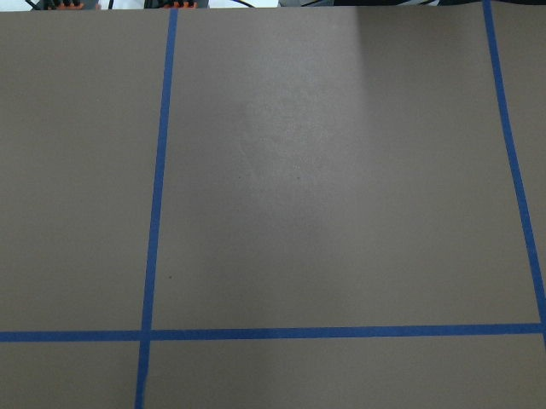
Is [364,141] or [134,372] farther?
[364,141]

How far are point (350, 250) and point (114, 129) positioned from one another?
298 millimetres

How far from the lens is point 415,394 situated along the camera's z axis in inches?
14.75

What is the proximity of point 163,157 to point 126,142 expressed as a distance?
4.7 centimetres

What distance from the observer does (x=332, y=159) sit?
44.3 cm

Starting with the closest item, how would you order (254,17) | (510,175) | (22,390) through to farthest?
(22,390) → (510,175) → (254,17)

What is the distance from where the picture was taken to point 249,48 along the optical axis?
48.4 centimetres

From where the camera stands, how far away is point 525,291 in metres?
0.40

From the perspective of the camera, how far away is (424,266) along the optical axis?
409 mm

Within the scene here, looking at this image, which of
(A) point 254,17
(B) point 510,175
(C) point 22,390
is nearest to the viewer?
(C) point 22,390

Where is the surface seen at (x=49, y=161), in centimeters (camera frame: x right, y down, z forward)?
(-25.2, -4.7, 44.2)

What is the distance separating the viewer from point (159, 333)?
39.0cm

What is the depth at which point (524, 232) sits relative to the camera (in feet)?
1.38

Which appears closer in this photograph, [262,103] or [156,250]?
[156,250]

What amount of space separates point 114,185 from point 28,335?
6.76 inches

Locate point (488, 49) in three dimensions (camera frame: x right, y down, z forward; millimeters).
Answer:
(266, -190, 484)

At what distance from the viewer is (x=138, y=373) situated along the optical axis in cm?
38.0

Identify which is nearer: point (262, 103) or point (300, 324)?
point (300, 324)

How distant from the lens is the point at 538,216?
0.42m

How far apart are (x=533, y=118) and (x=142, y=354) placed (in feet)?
1.65

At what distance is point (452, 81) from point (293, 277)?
303 mm

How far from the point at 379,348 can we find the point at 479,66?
0.35 metres

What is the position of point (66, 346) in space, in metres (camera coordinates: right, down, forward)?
(-0.204, 0.141, 0.386)
